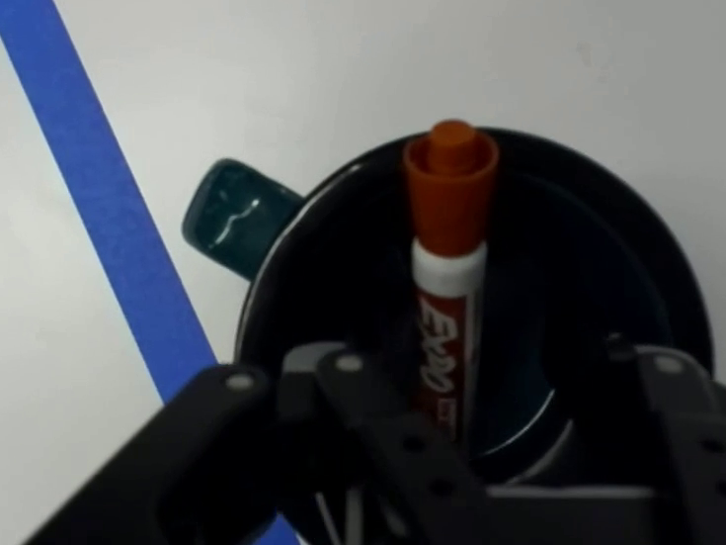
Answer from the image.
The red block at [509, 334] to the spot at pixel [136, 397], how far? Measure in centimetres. not visible
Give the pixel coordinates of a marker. [451, 284]
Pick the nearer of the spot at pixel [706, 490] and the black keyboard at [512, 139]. not in view
